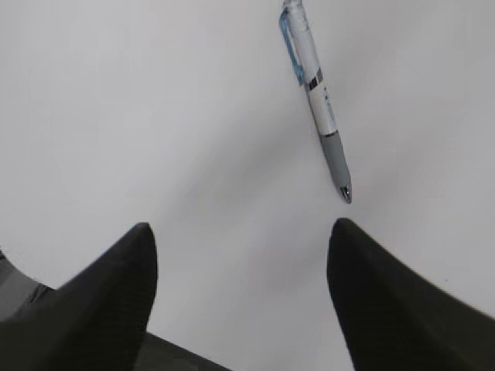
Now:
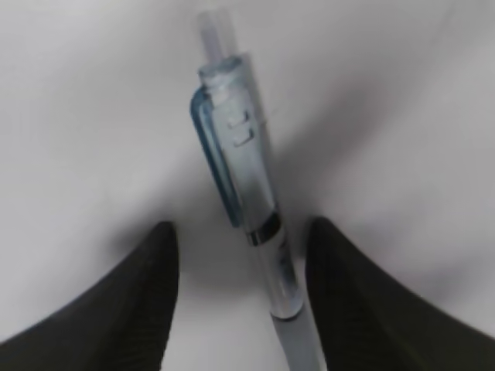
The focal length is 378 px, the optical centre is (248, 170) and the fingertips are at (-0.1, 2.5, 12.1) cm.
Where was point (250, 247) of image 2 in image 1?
[308, 94]
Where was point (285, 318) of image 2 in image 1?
[328, 135]
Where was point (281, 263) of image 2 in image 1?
[326, 99]
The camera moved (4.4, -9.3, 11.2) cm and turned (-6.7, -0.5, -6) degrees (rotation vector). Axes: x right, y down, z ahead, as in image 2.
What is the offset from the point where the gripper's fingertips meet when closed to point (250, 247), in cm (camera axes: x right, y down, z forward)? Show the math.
Same point in image 1: (308, 94)
Lens distortion: small
With the camera's turn undone = (308, 94) rotated by (6.7, 0.5, 6) degrees = (323, 54)
Shift in y = 54 - 247 = -193 px
Pixels from centre = 54 - 170 = -116 px
Depth = (focal length · move down - pixels from centre · move ahead) / shift = (378 · (-9.3) - (-116) · 11.2) / (-193) = (-3515.4 - (-1299.2)) / (-193) = -2216.2 / (-193) = 11.5 cm
Right of the camera = (x - centre x) · depth / focal length = (250 - 248) · 11.5 / 378 = 0.1 cm
Down from the camera = (y - centre y) · depth / focal length = (247 - 170) · 11.5 / 378 = 2.3 cm
From the fingertips = (right, down, depth) - fingertips = (0.1, 2.3, 11.5) - (-0.1, 2.5, 12.1) = (0.2, -0.2, -0.6) cm
Between the fingers? yes
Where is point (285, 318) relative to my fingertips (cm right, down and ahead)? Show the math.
Same point in image 1: (328, 135)
Lens distortion: small
With the camera's turn undone = (328, 135) rotated by (6.7, 0.5, 6) degrees = (338, 99)
Shift in y = 99 - 318 = -219 px
Pixels from centre = 99 - 170 = -71 px
Depth = (focal length · move down - pixels from centre · move ahead) / shift = (378 · (-9.3) - (-71) · 11.2) / (-219) = (-3515.4 - (-795.2)) / (-219) = -2720.2 / (-219) = 12.4 cm
Right of the camera = (x - centre x) · depth / focal length = (285 - 248) · 12.4 / 378 = 1.2 cm
Down from the camera = (y - centre y) · depth / focal length = (318 - 170) · 12.4 / 378 = 4.9 cm
From the fingertips = (right, down, depth) - fingertips = (1.2, 4.9, 12.4) - (-0.1, 2.5, 12.1) = (1.3, 2.4, 0.3) cm
Between the fingers? no
